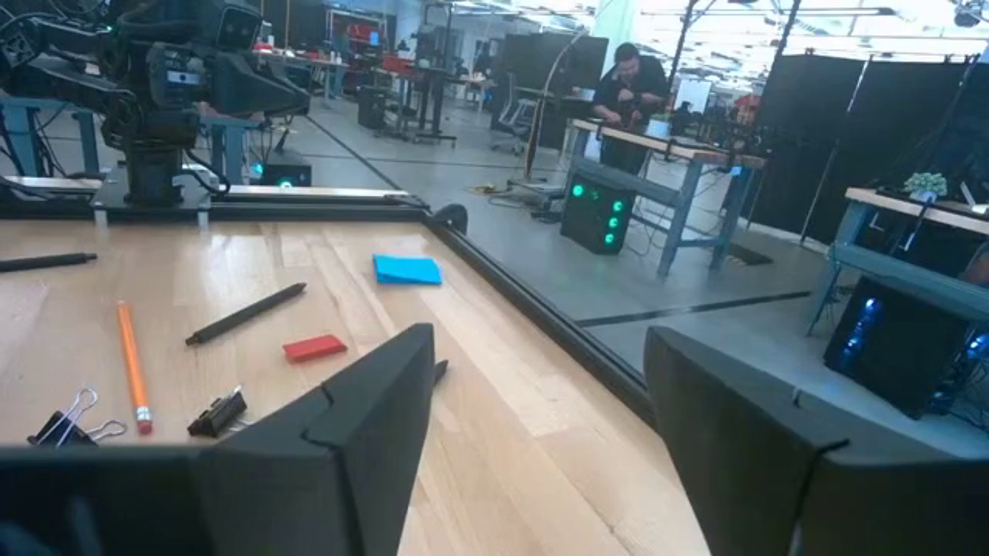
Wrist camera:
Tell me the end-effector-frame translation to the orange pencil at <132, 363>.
left 27.5 cm, down 13.2 cm, forward 22.3 cm
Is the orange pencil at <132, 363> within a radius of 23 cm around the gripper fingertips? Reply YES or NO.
NO
